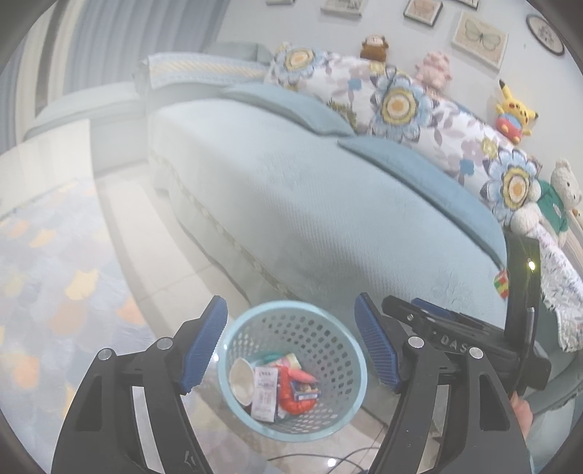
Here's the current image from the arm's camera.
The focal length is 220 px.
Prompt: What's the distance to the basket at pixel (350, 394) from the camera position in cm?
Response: Approx. 34 cm

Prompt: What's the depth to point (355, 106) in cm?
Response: Approx. 79 cm

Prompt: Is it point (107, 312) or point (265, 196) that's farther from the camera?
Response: Point (265, 196)

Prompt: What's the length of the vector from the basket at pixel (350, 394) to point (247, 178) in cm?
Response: Approx. 49 cm

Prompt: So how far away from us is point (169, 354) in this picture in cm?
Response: Approx. 7 cm

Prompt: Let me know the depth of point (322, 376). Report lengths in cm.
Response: Approx. 46 cm

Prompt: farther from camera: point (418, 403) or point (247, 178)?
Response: Point (247, 178)

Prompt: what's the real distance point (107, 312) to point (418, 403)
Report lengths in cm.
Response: Approx. 26 cm

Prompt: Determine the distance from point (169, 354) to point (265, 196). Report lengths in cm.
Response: Approx. 40 cm

